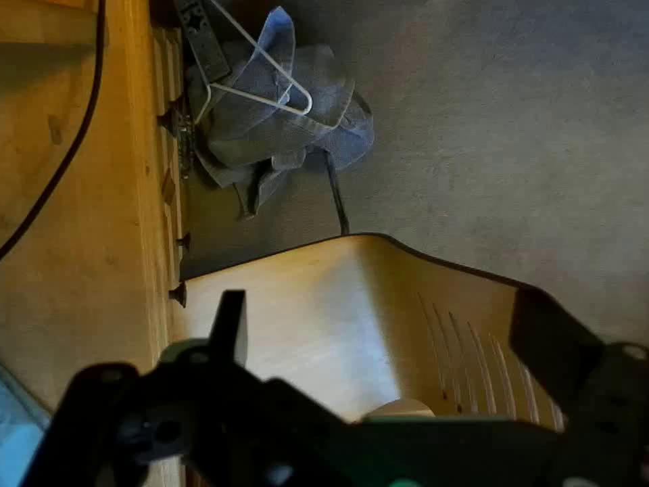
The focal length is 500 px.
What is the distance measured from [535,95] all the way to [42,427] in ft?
4.153

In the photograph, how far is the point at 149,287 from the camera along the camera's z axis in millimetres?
407

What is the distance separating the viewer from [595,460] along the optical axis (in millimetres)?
78

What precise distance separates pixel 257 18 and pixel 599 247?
114.9 centimetres

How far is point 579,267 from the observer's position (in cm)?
150.9

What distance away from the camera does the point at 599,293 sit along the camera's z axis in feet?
5.129

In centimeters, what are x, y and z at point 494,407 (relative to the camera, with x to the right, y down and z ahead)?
(23.2, 22.5, 69.8)

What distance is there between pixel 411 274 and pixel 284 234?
1.830ft

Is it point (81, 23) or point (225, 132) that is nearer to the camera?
point (81, 23)

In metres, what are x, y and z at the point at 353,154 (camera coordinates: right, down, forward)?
(0.061, -0.193, 1.084)

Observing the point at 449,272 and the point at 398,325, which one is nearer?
the point at 449,272

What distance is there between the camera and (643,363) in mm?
118

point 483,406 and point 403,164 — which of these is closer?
point 483,406

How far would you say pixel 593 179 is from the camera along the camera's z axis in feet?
4.611

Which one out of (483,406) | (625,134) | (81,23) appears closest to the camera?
(81,23)

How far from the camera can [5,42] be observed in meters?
0.299

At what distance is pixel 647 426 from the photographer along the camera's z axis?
90 millimetres

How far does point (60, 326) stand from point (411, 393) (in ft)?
2.263

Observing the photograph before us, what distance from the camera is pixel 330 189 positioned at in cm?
122.3

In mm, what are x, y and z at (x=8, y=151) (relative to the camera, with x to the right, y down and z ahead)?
(-221, -64, 333)

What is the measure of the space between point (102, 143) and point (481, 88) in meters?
1.089

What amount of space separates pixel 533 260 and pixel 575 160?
0.957 feet

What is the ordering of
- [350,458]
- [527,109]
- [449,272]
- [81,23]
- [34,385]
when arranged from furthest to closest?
[527,109]
[449,272]
[34,385]
[81,23]
[350,458]
